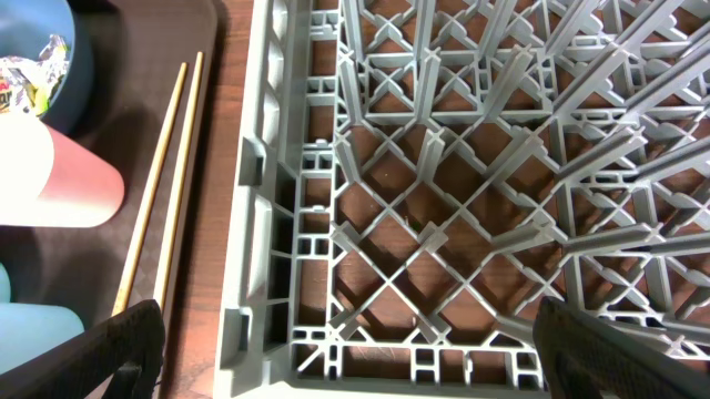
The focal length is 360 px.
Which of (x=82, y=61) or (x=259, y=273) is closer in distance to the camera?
(x=259, y=273)

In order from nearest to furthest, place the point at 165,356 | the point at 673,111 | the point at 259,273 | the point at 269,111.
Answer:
1. the point at 165,356
2. the point at 259,273
3. the point at 269,111
4. the point at 673,111

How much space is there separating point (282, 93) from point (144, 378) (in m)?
0.206

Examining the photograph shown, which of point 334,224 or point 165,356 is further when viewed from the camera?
point 334,224

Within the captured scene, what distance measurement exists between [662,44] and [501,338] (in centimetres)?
26.0

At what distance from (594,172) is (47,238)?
0.438m

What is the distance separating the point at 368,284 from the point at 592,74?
0.207 m

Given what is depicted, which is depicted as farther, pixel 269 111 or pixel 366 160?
pixel 366 160

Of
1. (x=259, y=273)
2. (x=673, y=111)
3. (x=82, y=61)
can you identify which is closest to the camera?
(x=259, y=273)

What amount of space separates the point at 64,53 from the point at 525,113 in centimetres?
40.1

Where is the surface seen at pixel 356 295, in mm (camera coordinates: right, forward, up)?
(4, 277, -75)

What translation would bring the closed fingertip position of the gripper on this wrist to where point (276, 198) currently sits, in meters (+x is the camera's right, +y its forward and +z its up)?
(-0.052, 0.156, 0.034)

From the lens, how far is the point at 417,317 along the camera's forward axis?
258 millimetres

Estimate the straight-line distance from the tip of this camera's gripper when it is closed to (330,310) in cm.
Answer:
17.7

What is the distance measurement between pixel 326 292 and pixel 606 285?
20.2cm

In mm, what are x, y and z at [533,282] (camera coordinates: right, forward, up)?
(134, 264, -62)

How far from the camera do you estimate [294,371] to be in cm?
25.5

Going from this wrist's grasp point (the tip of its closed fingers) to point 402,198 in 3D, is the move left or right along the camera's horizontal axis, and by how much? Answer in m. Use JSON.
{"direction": "right", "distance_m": 0.039}

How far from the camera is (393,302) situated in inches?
10.74

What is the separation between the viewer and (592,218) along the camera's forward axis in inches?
10.43

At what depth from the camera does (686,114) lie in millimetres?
269

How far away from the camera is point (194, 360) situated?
27.8 centimetres

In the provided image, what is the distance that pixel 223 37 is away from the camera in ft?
1.128

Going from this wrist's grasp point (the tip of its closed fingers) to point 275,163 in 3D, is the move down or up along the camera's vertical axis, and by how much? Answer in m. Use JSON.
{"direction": "up", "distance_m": 0.058}

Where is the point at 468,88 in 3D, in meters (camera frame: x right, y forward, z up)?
(0.093, 0.284, 0.087)

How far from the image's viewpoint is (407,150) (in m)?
0.296

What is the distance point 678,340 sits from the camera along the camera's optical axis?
22.1cm
